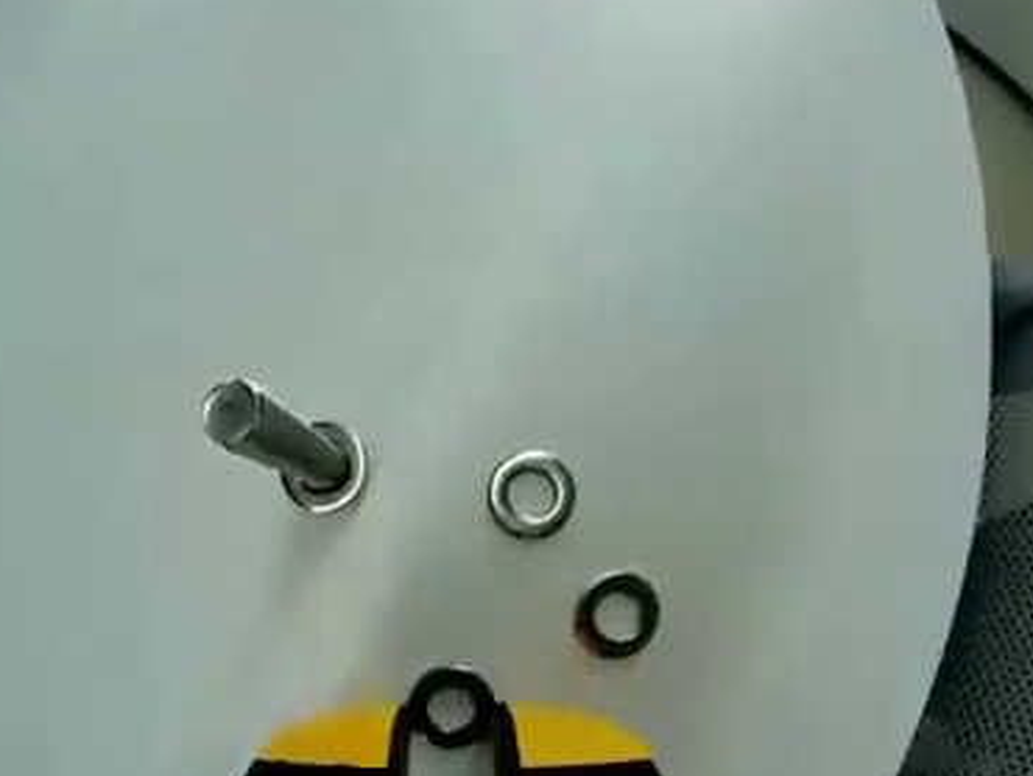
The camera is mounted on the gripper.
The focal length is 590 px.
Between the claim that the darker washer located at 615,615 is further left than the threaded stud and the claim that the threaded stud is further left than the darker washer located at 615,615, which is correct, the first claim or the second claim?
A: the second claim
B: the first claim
A
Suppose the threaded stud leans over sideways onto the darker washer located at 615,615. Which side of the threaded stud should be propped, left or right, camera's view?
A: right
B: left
A
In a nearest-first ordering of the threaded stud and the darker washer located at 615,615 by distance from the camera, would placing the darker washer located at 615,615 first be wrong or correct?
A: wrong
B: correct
A
